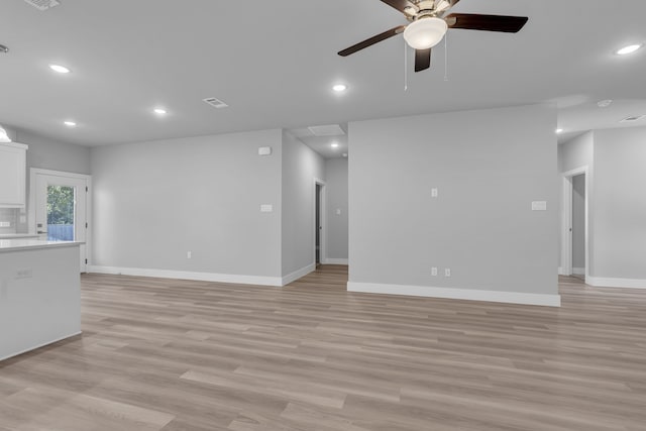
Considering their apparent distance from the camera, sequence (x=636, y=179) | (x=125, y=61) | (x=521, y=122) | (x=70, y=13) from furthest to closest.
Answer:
(x=636, y=179) > (x=521, y=122) > (x=125, y=61) > (x=70, y=13)

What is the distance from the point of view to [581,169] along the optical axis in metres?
5.96

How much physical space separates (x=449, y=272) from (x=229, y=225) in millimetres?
3916

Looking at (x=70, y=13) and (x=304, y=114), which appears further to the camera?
(x=304, y=114)

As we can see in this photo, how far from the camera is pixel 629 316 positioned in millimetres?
3799

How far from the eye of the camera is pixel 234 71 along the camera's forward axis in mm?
3354

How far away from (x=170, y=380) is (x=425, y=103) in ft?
14.0

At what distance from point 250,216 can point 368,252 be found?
2261 mm

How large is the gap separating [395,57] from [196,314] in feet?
12.2

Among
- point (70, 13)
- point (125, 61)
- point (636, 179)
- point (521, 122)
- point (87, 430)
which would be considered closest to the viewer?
point (87, 430)

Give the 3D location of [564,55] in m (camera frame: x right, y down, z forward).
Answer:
(2.36, -1.56, 3.00)

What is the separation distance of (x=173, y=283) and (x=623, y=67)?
7.04 metres

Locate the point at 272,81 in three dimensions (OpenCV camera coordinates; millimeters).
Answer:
(-597, -1571, 3605)

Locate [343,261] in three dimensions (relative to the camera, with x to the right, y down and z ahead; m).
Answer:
(0.56, 1.25, 8.32)

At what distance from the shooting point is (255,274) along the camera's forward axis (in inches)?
221

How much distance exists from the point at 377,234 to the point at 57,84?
4648 mm

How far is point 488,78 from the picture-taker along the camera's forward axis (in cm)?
351

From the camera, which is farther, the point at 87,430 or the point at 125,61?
the point at 125,61

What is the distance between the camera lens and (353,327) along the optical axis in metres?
3.37

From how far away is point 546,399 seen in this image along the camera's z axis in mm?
2012

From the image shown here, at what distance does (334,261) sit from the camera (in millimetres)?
8383

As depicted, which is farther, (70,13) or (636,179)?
(636,179)

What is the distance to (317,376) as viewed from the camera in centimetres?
230
